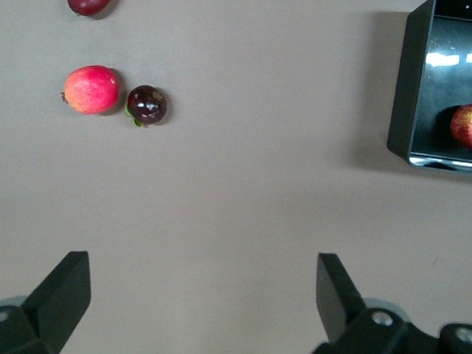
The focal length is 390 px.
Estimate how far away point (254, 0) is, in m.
0.61
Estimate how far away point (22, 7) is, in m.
0.62
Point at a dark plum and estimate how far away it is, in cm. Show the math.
Pixel: (145, 102)
Endpoints: (126, 105), (166, 105)
Span in pixels = 166 − 126 = 40 px
Actual span ≈ 5.9 cm
Distance from the camera = focal length × actual span ÷ span in pixels = 390 × 5.9 ÷ 40 = 57.5 cm
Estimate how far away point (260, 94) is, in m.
0.62
